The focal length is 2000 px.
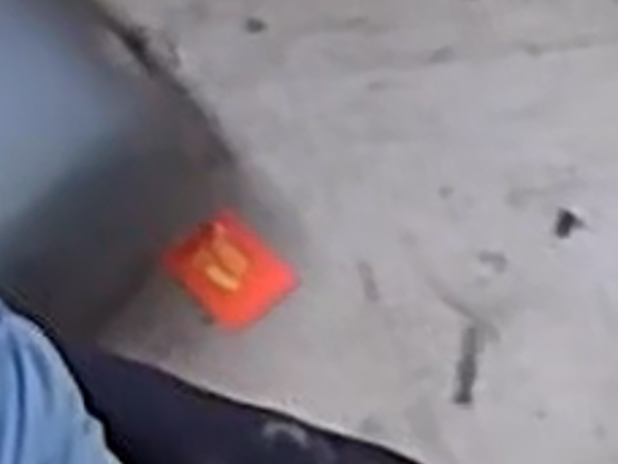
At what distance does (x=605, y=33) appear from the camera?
47.15 inches

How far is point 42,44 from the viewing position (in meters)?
1.105

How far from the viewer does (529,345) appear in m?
1.103

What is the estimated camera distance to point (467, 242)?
113.5cm

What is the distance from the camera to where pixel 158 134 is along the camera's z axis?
1.127 metres

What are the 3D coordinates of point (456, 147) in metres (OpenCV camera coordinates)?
(0.086, -0.049, 1.161)

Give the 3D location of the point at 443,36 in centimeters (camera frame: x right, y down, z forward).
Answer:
(8.1, -11.8, 120.2)

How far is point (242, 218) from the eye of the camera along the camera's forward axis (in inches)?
45.67

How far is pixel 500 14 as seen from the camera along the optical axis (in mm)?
1212

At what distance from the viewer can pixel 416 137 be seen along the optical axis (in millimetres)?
1162

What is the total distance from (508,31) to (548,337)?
207 millimetres

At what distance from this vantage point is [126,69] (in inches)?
44.76

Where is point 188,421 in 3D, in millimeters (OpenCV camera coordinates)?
(-30, 48, 512)

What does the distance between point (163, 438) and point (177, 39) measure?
0.732m
